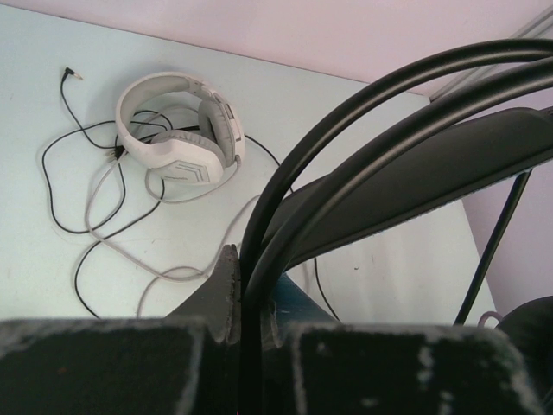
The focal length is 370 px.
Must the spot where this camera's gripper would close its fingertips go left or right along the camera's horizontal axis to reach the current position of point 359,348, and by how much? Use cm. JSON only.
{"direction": "right", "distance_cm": 1.7}

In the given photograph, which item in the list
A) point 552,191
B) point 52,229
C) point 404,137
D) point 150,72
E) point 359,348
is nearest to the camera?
point 359,348

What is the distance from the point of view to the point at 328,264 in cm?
68.4

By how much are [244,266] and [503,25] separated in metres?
0.941

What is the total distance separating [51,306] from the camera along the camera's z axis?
0.463 metres

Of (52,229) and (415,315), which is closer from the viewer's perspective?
(52,229)

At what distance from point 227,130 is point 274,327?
52.2 centimetres

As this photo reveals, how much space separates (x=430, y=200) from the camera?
95 mm

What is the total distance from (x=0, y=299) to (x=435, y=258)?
780 millimetres

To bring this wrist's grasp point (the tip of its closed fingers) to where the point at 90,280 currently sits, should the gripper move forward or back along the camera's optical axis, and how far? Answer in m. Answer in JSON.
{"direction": "forward", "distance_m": 0.346}

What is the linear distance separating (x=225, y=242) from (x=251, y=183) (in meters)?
0.123

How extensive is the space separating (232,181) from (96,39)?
34.0cm

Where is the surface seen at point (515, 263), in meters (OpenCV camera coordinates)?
(0.534, 0.125, 0.853)

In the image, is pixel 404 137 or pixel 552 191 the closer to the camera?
pixel 404 137

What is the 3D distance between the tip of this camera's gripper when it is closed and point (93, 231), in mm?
448

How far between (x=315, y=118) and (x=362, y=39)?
7.43 inches

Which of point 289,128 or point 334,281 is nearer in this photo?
point 334,281

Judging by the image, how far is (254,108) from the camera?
2.402 ft

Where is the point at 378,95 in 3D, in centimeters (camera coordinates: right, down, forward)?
(2.6, -2.9, 9.8)

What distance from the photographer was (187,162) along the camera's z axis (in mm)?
529

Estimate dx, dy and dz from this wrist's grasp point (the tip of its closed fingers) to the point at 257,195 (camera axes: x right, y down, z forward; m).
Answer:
(-0.025, -0.039, 0.516)

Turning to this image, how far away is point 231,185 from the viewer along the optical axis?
2.129 ft

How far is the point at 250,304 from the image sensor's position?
94mm

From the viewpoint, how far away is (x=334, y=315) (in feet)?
2.140

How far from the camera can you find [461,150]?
0.330ft

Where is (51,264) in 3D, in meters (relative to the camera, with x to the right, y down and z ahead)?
(-0.302, 0.076, 0.479)

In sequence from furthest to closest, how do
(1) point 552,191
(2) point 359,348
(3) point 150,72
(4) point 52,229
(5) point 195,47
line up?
(1) point 552,191, (5) point 195,47, (3) point 150,72, (4) point 52,229, (2) point 359,348
